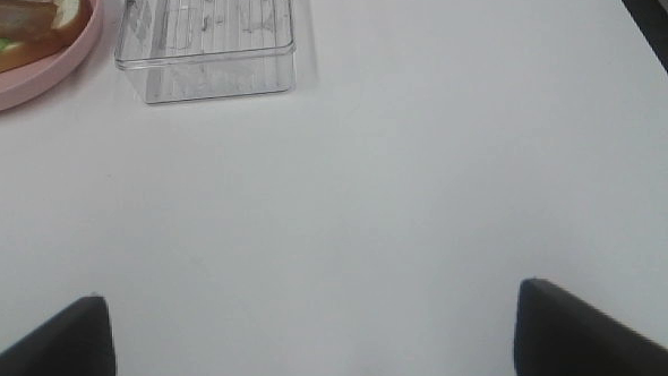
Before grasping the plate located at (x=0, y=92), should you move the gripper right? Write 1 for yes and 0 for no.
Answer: 0
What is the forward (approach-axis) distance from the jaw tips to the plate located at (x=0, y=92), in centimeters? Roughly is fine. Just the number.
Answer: 33
